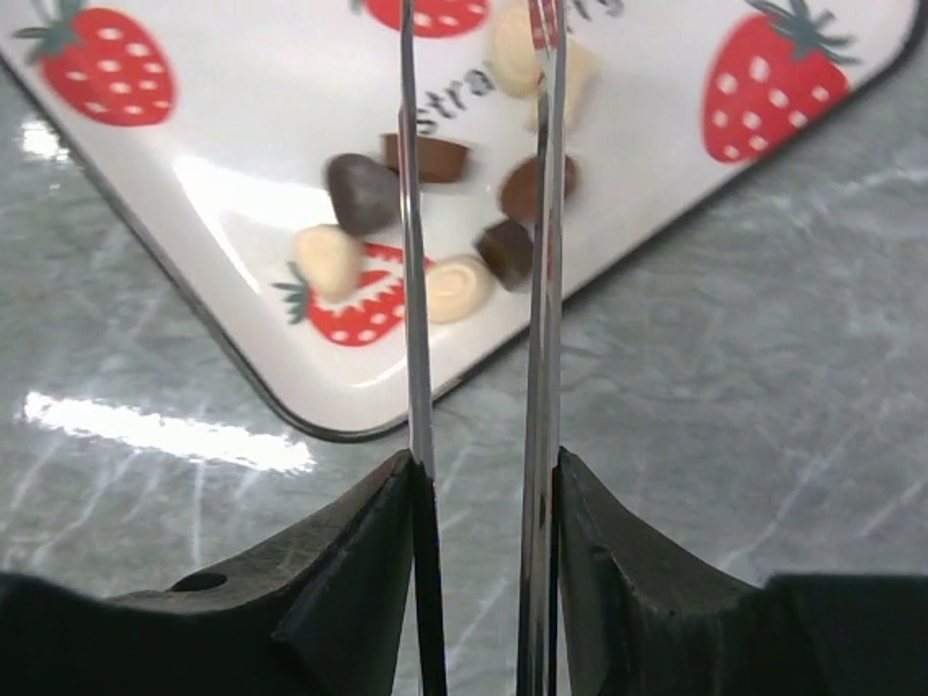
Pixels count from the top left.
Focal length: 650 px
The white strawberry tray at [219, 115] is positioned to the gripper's left.
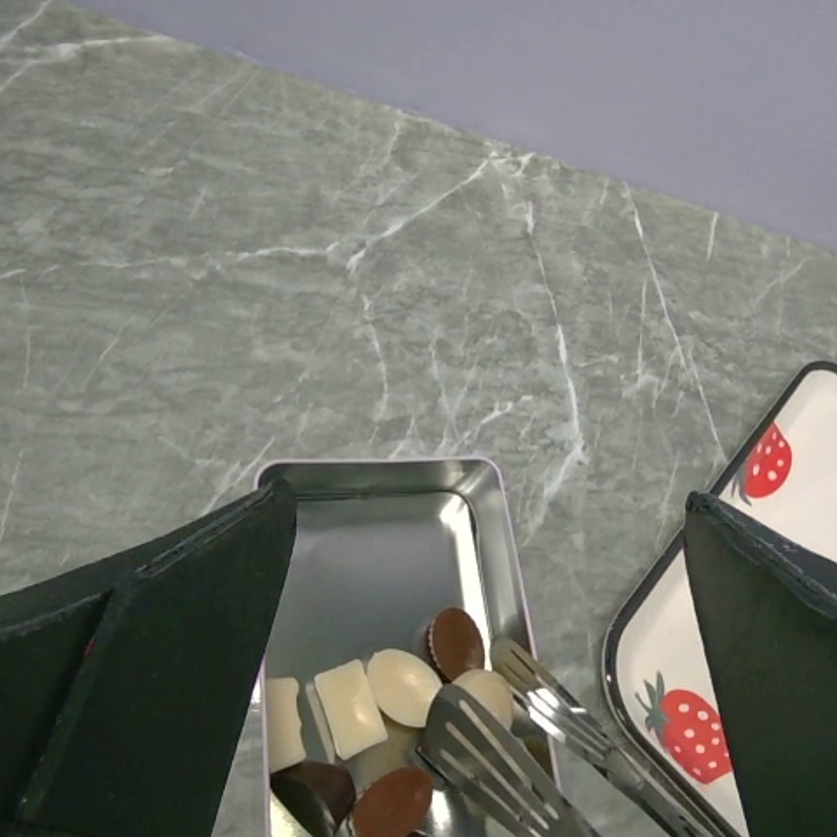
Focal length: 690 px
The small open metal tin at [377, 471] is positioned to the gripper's left.
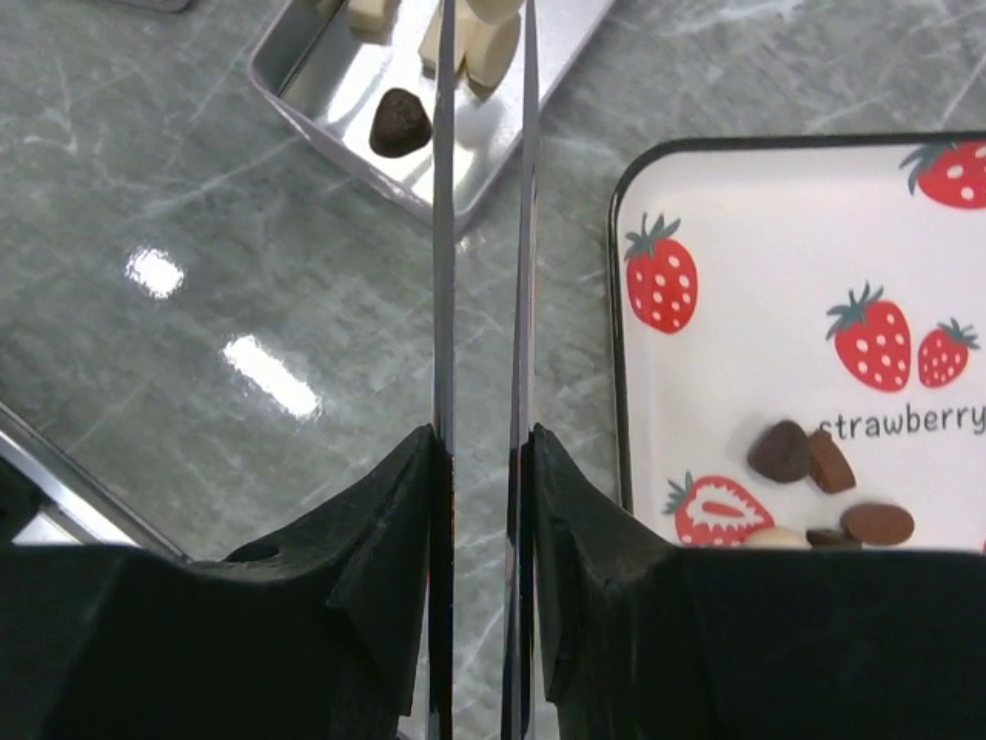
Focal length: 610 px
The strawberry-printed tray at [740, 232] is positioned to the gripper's right.
